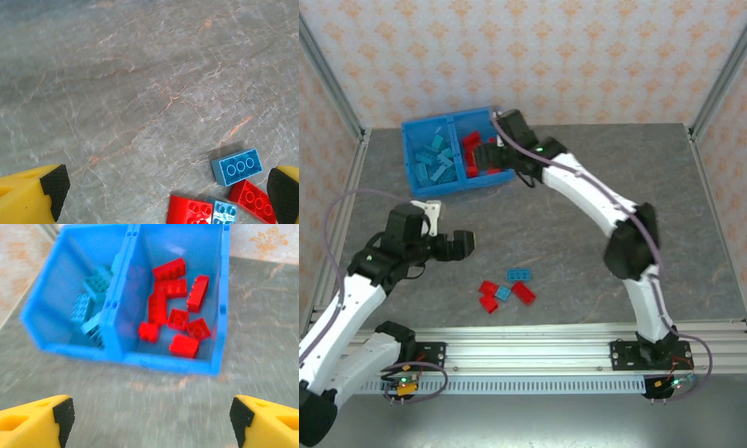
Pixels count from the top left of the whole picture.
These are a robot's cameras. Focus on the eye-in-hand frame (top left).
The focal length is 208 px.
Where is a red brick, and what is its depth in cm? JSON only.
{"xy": [253, 198], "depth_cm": 26.5}
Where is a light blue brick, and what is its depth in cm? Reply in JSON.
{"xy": [238, 166], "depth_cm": 27.8}
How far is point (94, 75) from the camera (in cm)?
25.7
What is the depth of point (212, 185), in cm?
27.2
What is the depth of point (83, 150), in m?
0.231
